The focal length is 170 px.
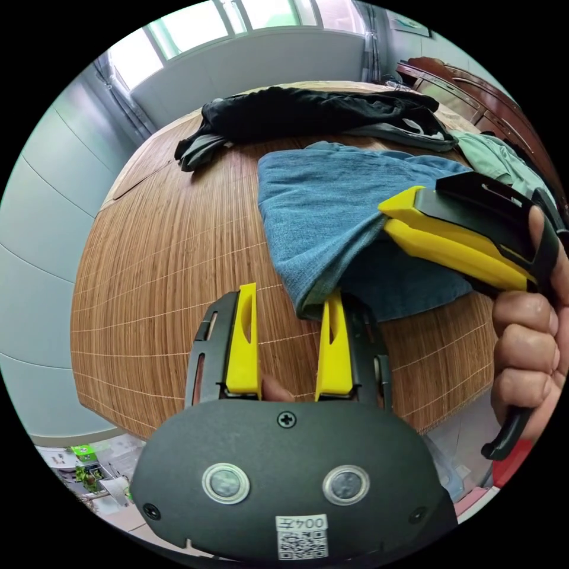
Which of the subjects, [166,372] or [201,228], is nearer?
[166,372]

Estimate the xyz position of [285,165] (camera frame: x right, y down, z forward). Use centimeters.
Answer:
(-0.1, -23.8, 26.6)

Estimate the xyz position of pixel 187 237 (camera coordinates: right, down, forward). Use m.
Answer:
(-0.213, -0.113, 0.314)

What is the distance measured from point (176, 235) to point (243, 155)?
0.950ft

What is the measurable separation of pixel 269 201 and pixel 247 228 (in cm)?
7.2

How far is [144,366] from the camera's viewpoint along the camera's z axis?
0.822ft

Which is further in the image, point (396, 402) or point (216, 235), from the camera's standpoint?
point (216, 235)

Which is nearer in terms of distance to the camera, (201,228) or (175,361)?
(175,361)

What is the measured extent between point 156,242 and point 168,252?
0.069 m

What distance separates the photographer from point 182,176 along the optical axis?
39.4cm

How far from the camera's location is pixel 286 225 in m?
0.221

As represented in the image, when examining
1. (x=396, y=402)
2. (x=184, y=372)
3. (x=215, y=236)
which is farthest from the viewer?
(x=215, y=236)

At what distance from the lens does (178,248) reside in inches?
12.25

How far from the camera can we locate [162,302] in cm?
28.2

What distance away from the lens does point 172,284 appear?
0.946ft

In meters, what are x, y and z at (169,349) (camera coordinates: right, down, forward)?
(-0.218, 0.110, 0.254)

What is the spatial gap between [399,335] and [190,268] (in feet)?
1.236

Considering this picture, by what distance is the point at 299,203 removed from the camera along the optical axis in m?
0.238

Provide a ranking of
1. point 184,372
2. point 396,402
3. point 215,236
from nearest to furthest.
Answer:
1. point 396,402
2. point 184,372
3. point 215,236

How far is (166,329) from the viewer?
26.5cm

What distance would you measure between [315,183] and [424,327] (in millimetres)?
298

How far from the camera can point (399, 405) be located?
0.575 feet

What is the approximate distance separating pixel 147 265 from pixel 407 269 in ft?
1.710
